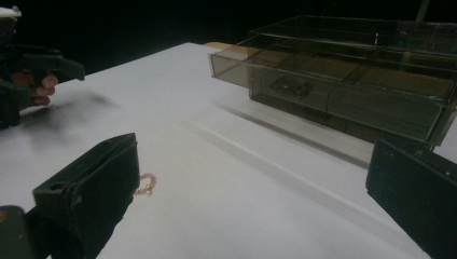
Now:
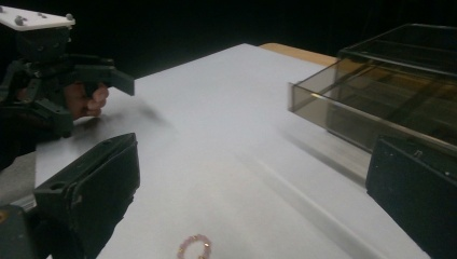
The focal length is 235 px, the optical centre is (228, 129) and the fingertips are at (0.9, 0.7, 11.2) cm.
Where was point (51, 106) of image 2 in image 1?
[7, 84]
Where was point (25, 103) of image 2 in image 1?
out of view
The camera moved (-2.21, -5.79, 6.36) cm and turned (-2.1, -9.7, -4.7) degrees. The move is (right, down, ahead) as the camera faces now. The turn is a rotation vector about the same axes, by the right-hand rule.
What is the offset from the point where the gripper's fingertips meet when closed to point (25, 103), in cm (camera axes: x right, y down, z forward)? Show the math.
In image 1: out of view, so can't triangulate
Depth ≈ 23.0 cm
Right of the camera ≈ -20.1 cm
Down from the camera ≈ -2.6 cm
From the fingertips = (right, down, depth) - fingertips = (-20.1, -2.6, 23.0) - (0.9, 0.7, 11.2) = (-21.0, -3.3, 11.8) cm
Between the fingers? no
